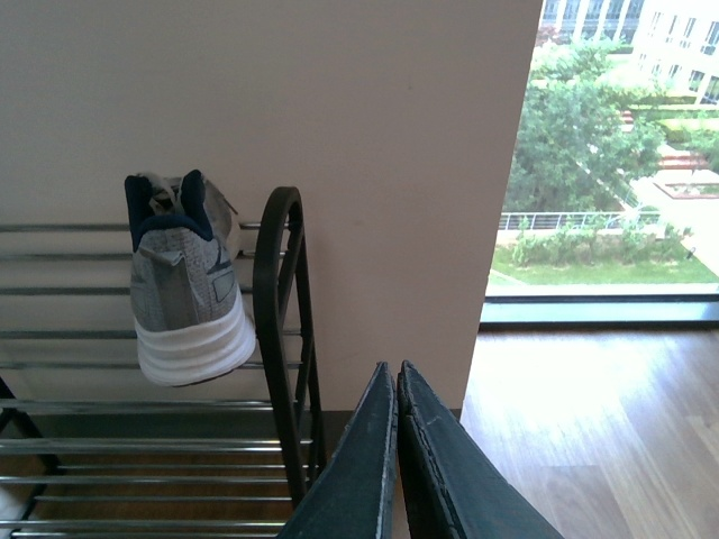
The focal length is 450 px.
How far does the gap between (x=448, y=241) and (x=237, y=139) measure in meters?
0.278

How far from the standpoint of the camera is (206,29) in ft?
1.408

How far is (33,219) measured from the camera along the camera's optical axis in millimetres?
525

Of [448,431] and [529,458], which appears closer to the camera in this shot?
[448,431]

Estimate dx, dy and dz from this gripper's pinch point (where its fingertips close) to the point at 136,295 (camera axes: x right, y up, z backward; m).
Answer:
(-0.150, 0.009, -0.184)

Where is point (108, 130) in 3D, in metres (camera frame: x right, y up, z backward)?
(-0.271, 0.156, -0.479)

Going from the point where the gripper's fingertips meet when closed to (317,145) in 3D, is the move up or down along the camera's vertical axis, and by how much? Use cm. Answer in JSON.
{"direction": "up", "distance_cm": 16.5}

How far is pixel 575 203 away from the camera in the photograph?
1.074 metres

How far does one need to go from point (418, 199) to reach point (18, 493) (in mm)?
830

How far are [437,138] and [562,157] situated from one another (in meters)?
0.630

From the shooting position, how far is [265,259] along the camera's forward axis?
35.5cm

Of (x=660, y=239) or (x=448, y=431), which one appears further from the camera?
(x=660, y=239)

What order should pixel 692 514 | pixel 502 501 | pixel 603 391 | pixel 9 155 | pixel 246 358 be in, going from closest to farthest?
pixel 502 501 < pixel 246 358 < pixel 9 155 < pixel 692 514 < pixel 603 391

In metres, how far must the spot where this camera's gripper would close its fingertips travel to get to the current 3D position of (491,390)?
0.941

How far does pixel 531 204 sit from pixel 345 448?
1102mm

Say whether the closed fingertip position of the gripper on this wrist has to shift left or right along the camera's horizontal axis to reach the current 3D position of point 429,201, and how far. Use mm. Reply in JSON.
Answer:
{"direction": "right", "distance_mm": 75}

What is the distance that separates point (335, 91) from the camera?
462 mm

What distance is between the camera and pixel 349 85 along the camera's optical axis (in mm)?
460

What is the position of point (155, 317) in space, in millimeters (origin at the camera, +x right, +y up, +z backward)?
(-128, -27, -280)

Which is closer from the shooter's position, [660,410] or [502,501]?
[502,501]

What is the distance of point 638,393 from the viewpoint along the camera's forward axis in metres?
0.962

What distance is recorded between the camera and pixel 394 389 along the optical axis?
87 mm

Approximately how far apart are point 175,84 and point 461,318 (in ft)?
1.493

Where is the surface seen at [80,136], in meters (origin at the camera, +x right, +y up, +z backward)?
(-0.303, 0.150, -0.481)

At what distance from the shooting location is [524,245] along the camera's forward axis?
1.149 m

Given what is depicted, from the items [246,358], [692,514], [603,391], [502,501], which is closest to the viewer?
[502,501]

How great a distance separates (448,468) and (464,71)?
0.463 metres
